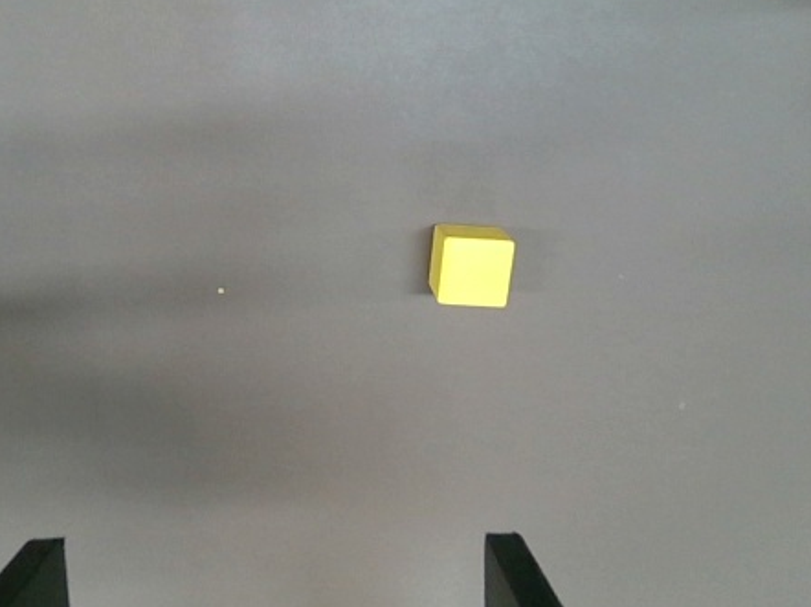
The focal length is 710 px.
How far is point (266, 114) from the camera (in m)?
0.515
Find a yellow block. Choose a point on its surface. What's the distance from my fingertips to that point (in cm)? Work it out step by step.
Where the fingertips would meet: pixel (277, 549), depth ≈ 16.4 cm
Yellow block: pixel (472, 261), depth ≈ 49.5 cm
Forward = object depth - fingertip depth = 49.5 - 16.4 = 33.1 cm
Right of the fingertips ≈ 11.4 cm
Down from the fingertips ≈ -8.0 cm
Distance = √(forward² + right² + down²) = √(33.1² + 11.4² + (-8.0)²) = 35.9 cm
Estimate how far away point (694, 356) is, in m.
0.569
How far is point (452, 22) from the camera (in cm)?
49.4
